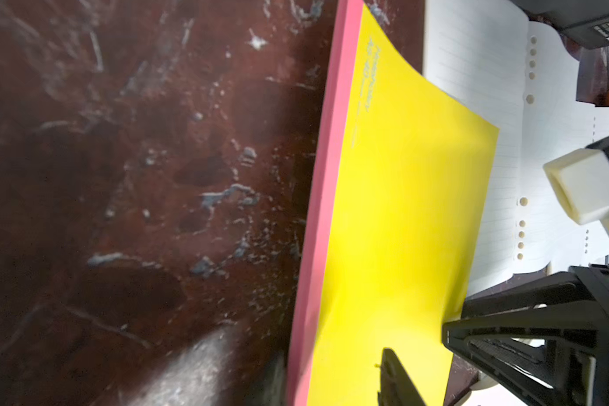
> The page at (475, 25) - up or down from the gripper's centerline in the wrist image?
Up.
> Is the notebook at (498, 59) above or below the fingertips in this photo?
Above.
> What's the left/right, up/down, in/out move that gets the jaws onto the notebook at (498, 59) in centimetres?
Right by 13 centimeters / up by 7 centimeters / forward by 18 centimeters.
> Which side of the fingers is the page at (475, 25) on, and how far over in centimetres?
Right by 10 centimeters.
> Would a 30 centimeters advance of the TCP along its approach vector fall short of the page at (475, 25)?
No.
